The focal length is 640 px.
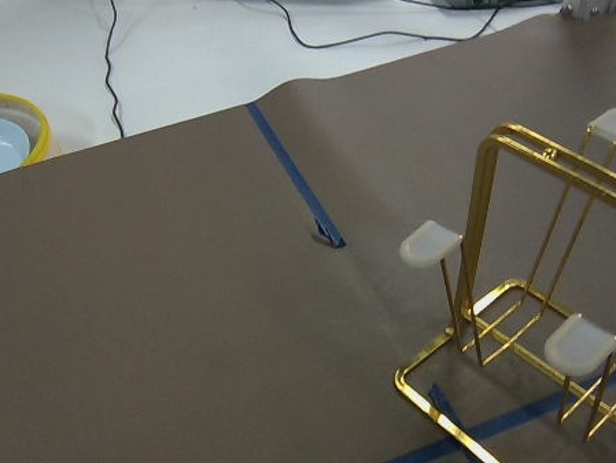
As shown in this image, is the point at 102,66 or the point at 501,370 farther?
the point at 102,66

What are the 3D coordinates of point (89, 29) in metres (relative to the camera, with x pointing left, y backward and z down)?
(0.342, -1.004, -0.316)

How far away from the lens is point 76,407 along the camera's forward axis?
407 mm

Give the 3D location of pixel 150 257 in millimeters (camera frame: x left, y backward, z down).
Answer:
(125, -498, 21)

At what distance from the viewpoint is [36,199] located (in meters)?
0.556

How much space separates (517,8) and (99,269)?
0.731 meters

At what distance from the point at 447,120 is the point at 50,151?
424 millimetres

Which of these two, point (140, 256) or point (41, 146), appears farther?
point (41, 146)

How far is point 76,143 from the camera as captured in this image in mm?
791

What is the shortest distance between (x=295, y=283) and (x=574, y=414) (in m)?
0.202

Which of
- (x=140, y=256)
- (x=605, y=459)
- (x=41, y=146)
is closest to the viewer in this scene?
(x=605, y=459)

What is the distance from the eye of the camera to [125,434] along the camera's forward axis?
391 mm

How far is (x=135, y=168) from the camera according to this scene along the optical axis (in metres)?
0.578

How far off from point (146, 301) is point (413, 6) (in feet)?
2.310

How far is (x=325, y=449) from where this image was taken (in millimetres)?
377

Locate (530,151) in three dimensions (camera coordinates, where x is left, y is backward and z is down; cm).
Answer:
(-10.1, -29.7, -3.6)

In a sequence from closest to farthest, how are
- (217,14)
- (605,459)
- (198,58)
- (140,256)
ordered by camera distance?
1. (605,459)
2. (140,256)
3. (198,58)
4. (217,14)

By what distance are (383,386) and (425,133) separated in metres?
0.265

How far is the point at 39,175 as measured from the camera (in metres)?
0.579

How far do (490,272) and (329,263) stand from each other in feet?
0.383

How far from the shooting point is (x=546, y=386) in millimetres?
399

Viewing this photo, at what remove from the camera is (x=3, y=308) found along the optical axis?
47.1 centimetres
